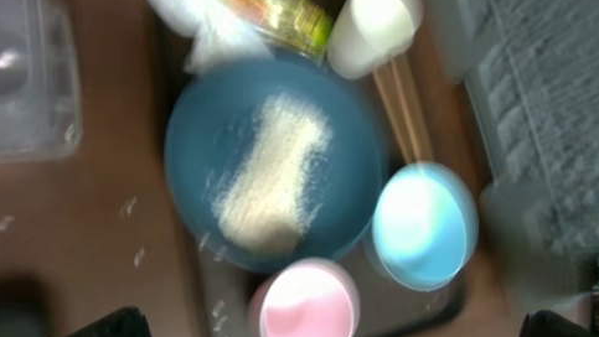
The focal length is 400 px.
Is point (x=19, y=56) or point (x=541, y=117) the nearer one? point (x=19, y=56)
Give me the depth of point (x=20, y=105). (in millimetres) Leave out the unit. 260
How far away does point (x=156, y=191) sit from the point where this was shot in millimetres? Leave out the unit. 371
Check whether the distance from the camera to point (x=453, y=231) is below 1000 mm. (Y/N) Y
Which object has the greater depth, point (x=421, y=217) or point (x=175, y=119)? point (x=421, y=217)
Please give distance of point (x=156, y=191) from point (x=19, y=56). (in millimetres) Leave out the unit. 155
